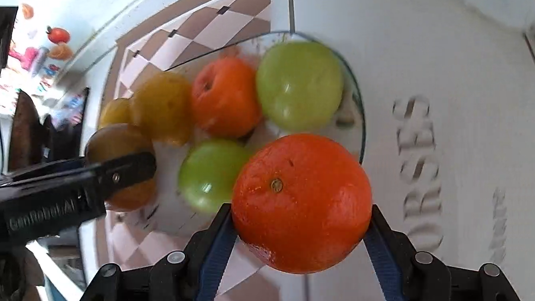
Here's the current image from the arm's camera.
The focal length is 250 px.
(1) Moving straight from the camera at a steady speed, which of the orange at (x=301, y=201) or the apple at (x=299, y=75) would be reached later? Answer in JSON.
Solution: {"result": "the apple"}
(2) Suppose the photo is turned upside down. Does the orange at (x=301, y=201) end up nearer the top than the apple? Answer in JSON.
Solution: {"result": "yes"}
